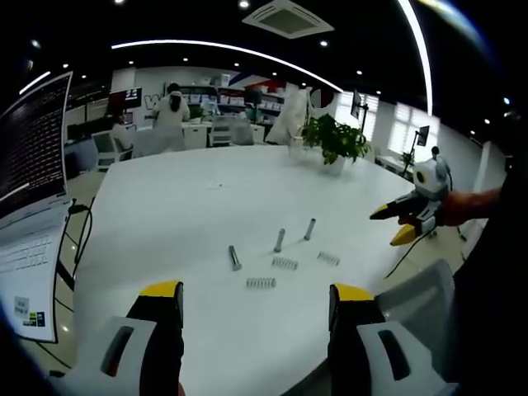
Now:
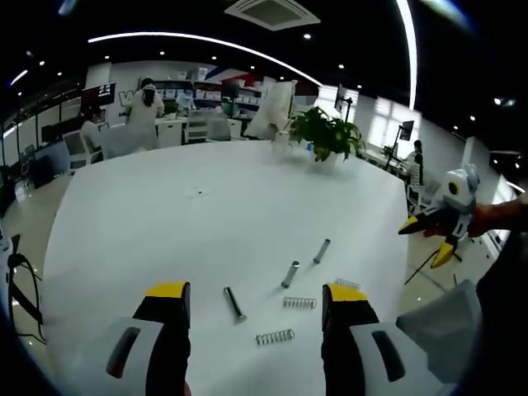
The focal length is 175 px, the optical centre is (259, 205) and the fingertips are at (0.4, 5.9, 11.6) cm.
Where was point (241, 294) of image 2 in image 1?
[240, 252]
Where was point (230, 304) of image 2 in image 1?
[231, 256]
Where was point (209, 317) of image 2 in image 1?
[213, 267]
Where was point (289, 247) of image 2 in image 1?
[286, 225]
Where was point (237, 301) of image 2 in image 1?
[237, 256]
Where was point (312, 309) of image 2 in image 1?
[295, 269]
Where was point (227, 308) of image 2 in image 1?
[228, 260]
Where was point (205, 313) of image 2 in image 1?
[210, 265]
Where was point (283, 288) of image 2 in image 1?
[274, 252]
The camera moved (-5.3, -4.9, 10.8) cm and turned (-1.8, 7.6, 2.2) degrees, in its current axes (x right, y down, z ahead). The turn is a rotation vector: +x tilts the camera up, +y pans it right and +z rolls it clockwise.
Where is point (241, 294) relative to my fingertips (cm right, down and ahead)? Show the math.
In image 1: (240, 252)
Lens distortion: too large to triangulate
Estimated depth ~ 24.7 cm
Right of the camera ~ -2.8 cm
Down from the camera ~ 13.8 cm
Offset = (right, down, depth) - fingertips = (-2.8, 13.8, 24.7) - (0.4, 5.9, 11.6) = (-3.2, 7.9, 13.1) cm
Between the fingers? no
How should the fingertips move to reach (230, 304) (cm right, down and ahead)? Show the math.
In image 1: (231, 256)
Lens distortion: too large to triangulate
Estimated depth ~ 22.9 cm
Right of the camera ~ -4.3 cm
Down from the camera ~ 14.6 cm
Offset = (right, down, depth) - fingertips = (-4.3, 14.6, 22.9) - (0.4, 5.9, 11.6) = (-4.7, 8.7, 11.3) cm
Between the fingers? no
